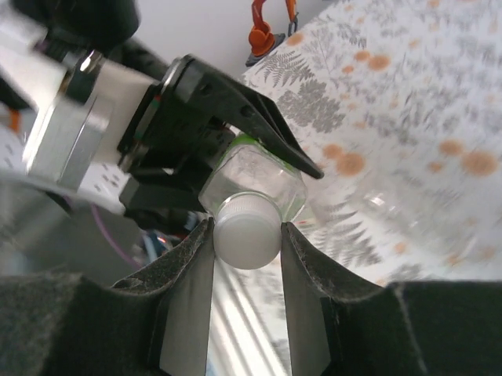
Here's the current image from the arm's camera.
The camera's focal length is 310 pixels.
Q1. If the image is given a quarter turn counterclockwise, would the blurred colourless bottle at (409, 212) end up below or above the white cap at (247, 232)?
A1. above

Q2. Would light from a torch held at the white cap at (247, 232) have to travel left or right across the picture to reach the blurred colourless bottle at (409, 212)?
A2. right

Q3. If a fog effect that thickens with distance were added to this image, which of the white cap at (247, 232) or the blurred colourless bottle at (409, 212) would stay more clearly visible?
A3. the white cap

